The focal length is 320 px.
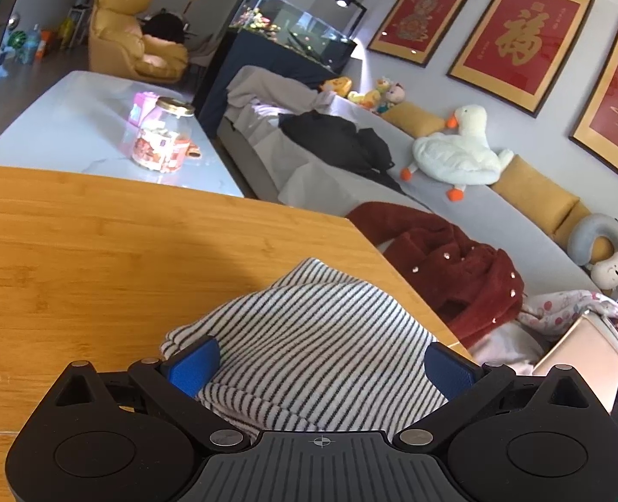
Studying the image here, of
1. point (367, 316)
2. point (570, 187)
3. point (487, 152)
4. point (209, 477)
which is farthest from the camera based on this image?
point (487, 152)

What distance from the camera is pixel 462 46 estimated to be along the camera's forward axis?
1619 mm

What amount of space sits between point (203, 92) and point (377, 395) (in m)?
2.571

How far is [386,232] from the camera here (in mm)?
935

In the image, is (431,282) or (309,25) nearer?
(431,282)

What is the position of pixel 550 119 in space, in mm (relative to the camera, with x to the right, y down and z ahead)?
(1230, -703, 1216)

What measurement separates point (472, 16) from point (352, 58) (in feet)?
3.702

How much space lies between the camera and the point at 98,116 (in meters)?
0.697

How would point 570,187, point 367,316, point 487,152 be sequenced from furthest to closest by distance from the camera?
point 487,152
point 570,187
point 367,316

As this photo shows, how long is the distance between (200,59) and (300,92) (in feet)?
7.398

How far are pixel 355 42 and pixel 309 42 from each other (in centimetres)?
44.2

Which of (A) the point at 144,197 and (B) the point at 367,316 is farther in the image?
(A) the point at 144,197

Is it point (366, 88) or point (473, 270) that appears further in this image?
point (366, 88)

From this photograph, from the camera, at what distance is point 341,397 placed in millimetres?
126

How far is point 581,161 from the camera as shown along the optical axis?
1094 mm

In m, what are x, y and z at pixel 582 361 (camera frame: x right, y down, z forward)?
(0.609, 0.239, 0.491)

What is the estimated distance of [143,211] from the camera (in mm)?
271

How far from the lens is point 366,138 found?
1369 mm

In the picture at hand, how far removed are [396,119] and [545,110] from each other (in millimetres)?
909

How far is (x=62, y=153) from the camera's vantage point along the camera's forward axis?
478mm

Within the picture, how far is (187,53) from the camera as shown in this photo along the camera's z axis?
1.988 meters

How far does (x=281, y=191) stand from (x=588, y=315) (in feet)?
3.893

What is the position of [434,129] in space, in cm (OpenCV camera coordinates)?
(71.5, -70.9, 167.5)
